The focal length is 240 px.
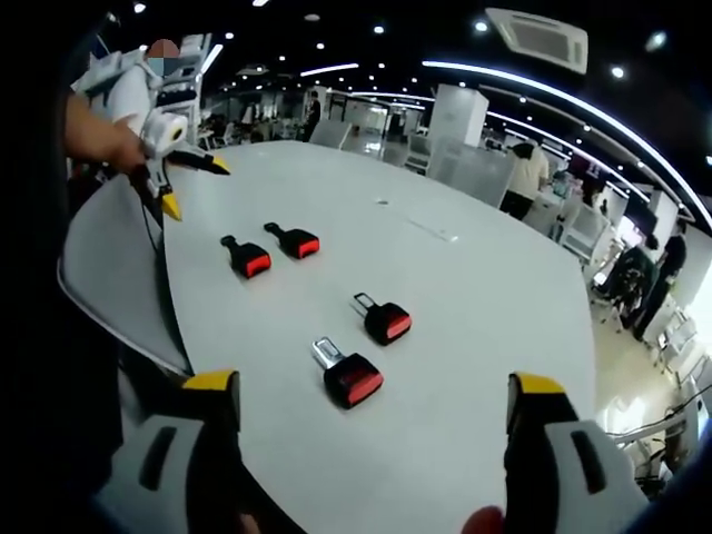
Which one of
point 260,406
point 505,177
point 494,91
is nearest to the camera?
point 260,406

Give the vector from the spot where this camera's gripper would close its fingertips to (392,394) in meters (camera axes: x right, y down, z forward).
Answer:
(0.027, 0.073, 0.108)

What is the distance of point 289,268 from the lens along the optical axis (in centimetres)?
37.8

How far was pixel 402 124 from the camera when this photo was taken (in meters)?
5.54

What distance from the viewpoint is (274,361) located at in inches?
9.51

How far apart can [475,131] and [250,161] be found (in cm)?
521.1

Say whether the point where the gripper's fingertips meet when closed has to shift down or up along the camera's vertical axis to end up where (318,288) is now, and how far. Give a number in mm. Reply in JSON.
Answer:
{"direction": "up", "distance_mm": 37}

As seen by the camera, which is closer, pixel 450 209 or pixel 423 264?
pixel 423 264

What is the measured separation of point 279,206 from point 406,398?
1.759 ft

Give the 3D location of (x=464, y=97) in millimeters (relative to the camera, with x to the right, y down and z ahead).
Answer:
(2196, -3821, 3744)

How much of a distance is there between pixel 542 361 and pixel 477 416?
0.595 ft

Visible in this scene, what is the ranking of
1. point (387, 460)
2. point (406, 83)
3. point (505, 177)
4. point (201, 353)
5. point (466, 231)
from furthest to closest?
point (406, 83)
point (505, 177)
point (466, 231)
point (201, 353)
point (387, 460)

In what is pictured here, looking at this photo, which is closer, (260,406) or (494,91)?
(260,406)

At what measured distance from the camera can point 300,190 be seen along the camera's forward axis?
2.262 feet

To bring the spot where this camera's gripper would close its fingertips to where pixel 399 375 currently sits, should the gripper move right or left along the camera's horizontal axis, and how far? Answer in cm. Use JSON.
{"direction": "right", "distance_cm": 3.8}

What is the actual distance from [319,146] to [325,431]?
1828mm

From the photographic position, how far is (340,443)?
0.593ft

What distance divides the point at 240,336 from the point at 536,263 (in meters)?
0.78

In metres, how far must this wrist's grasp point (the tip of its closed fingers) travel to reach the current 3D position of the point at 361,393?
0.10

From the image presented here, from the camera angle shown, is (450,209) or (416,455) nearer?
(416,455)

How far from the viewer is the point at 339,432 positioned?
0.19m

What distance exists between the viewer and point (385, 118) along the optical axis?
5.56 meters

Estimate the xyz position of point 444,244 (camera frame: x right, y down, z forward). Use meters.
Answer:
(0.196, -0.068, 0.549)

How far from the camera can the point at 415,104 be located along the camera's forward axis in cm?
517.0

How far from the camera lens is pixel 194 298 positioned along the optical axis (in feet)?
0.93

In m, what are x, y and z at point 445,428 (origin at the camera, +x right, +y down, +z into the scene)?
(0.088, 0.170, 0.203)

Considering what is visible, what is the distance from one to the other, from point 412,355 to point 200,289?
1.057 feet
